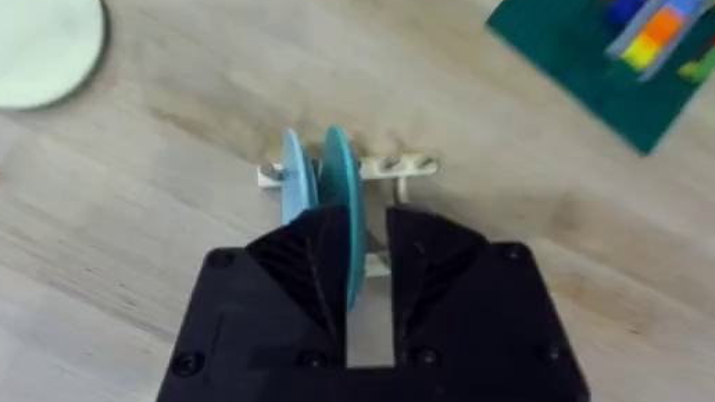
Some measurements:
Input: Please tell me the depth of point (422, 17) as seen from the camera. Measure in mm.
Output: 374 mm
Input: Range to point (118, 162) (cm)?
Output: 36.1 cm
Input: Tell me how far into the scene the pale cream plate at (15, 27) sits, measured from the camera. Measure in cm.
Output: 35.4 cm
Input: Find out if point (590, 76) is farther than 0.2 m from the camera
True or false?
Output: True
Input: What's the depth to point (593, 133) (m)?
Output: 0.382 m
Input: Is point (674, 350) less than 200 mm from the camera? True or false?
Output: False
